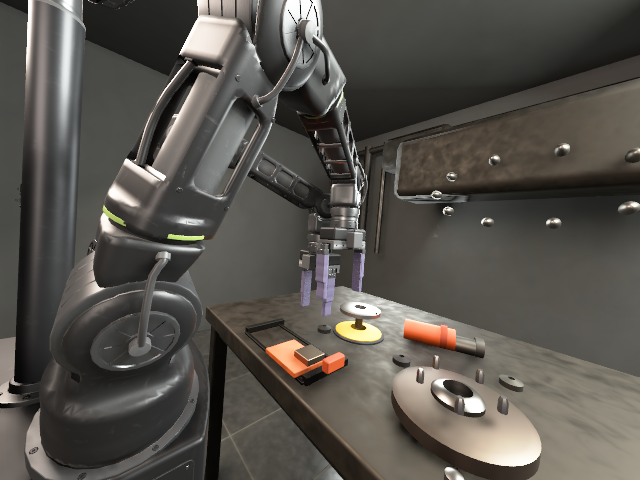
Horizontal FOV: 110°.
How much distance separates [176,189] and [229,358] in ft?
7.096

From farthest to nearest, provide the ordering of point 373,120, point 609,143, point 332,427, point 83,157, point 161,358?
point 373,120 > point 83,157 > point 609,143 > point 332,427 > point 161,358

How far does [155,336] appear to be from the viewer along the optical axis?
0.210 metres

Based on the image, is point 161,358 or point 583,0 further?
point 583,0

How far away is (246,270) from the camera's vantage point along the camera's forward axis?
269.9 cm

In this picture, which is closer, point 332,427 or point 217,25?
point 217,25

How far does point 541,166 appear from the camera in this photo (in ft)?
4.070

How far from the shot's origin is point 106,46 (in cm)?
175.2

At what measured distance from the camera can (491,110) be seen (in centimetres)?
202.8

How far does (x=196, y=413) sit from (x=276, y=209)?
270.6cm

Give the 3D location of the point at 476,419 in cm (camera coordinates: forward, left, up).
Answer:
(42.5, -29.5, -33.8)

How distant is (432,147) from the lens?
1.676 meters

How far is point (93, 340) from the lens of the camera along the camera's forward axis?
0.181 metres

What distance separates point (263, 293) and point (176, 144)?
9.351 feet

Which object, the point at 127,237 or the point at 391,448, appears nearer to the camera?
the point at 127,237

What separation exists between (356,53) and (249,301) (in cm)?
182.9

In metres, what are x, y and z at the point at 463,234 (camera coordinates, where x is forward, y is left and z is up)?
(2.154, -1.369, 0.052)

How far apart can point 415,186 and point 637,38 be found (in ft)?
4.772

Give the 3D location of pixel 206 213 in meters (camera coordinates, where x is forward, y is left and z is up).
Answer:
(0.217, 0.109, 0.025)

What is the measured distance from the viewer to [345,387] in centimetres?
53.8

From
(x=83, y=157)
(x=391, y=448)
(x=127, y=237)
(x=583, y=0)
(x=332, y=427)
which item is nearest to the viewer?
(x=127, y=237)

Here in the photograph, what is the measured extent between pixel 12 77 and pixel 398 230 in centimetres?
332.0

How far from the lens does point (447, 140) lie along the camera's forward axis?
5.253 feet
